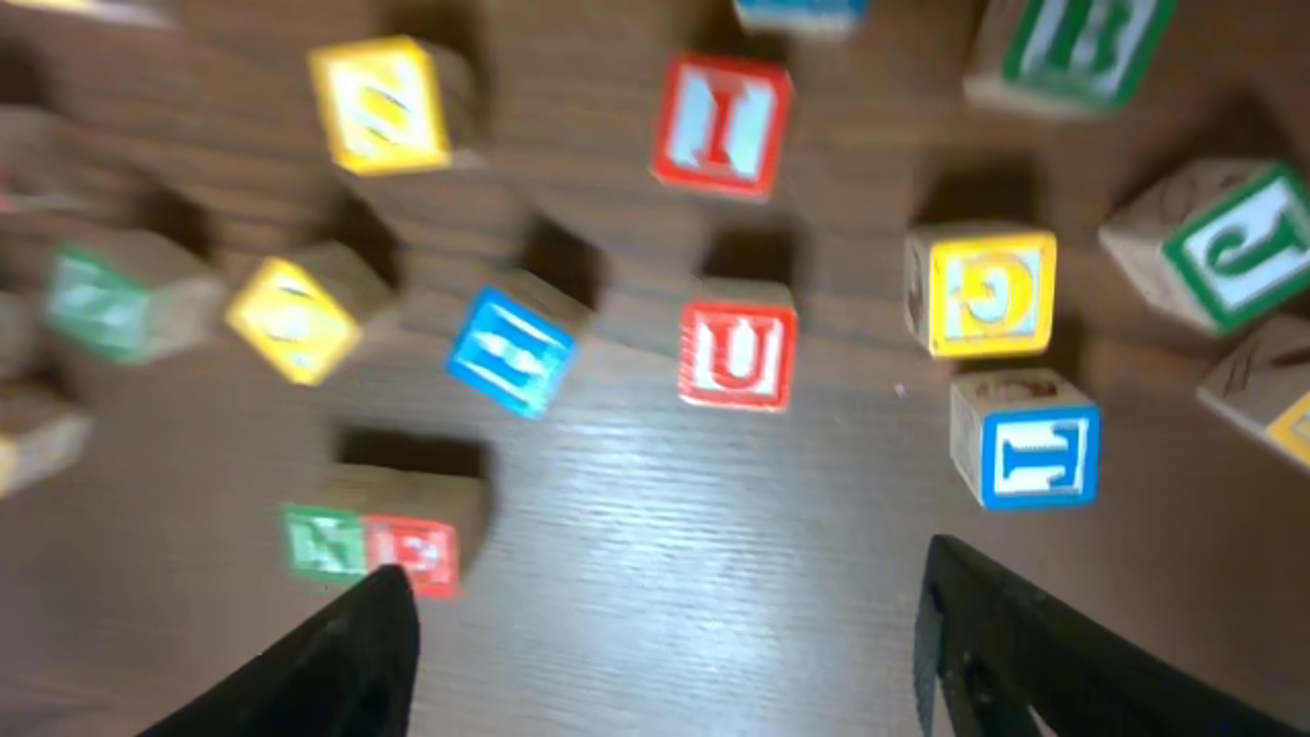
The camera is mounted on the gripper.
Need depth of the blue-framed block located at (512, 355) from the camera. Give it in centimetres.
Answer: ~19.2 centimetres
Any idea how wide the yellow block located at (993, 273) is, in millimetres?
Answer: ~30 millimetres
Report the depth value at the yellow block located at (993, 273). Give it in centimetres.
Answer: ~16.7 centimetres
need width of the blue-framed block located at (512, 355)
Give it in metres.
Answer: ~0.032 metres
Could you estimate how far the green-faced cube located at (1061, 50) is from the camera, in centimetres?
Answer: ~14.9 centimetres
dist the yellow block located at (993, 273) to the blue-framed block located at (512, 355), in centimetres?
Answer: ~13.0 centimetres
